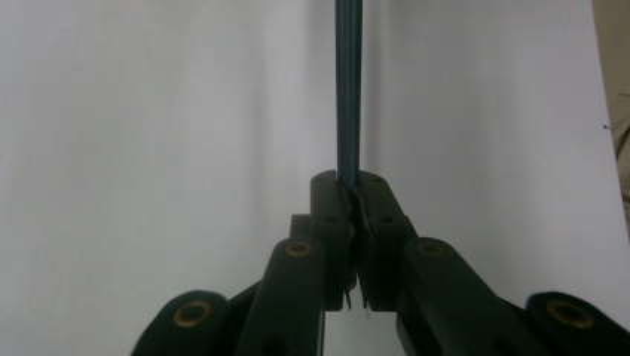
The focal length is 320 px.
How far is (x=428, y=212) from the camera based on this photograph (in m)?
0.143

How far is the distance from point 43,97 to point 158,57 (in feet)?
0.195

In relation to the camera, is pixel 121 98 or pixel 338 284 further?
pixel 121 98

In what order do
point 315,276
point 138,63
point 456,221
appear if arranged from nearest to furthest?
point 315,276, point 456,221, point 138,63

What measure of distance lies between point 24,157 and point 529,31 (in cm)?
25.8

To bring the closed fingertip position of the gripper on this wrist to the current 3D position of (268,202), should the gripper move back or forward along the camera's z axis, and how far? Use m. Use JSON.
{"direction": "forward", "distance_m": 0.032}

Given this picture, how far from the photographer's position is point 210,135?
153mm

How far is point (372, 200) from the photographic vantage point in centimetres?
8.7

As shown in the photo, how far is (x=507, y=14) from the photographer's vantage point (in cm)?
16.8

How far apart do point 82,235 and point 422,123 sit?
164 mm

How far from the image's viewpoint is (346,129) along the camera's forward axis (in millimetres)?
87

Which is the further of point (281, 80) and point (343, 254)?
point (281, 80)

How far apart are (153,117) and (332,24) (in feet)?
0.333

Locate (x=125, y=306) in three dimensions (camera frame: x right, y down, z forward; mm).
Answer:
(-80, 54, 135)

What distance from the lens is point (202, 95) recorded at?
15.8 cm

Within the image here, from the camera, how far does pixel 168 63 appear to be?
0.534ft

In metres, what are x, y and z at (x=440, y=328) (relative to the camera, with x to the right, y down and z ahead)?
(0.020, 0.025, 0.052)

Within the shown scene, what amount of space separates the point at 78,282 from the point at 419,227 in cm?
15.0

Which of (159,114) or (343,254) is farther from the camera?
(159,114)

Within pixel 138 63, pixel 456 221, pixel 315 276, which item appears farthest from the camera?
pixel 138 63

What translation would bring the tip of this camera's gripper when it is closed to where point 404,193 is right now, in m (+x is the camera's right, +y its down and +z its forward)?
(0.031, 0.000, 0.032)

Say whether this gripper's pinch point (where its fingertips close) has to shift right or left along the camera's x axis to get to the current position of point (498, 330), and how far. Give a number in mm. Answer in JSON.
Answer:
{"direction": "right", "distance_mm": 19}

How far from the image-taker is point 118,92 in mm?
159

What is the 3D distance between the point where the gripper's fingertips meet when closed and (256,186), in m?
0.050

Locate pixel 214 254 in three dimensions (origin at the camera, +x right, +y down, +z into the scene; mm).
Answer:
(-44, 33, 140)

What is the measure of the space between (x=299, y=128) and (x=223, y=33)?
67 mm

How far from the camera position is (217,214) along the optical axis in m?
0.144
